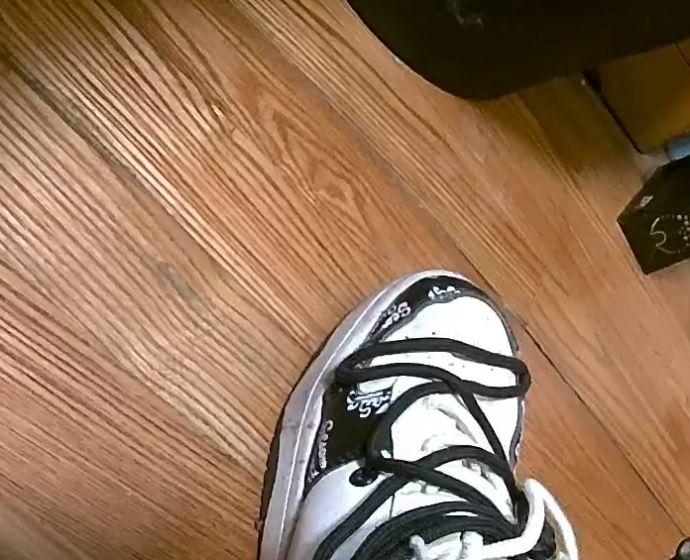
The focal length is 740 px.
### Is the distance from the camera to the high-top sneaker at (423, 421) smaller than the distance from the camera to the spot at pixel (333, 312)?
Options: No | Yes
Yes

### Is the distance from the camera to the spot at pixel (344, 107) smaller than the distance from the camera to the spot at pixel (497, 226)?
Options: No | Yes
Yes

### Is the distance from the camera to the spot at pixel (336, 328) smaller than the distance from the camera to the spot at pixel (267, 534)?
Options: Yes | No
No

### Is the distance from the camera to the spot at pixel (134, 215) smaller than the distance from the camera to the spot at pixel (512, 276)?
Options: No | Yes
Yes

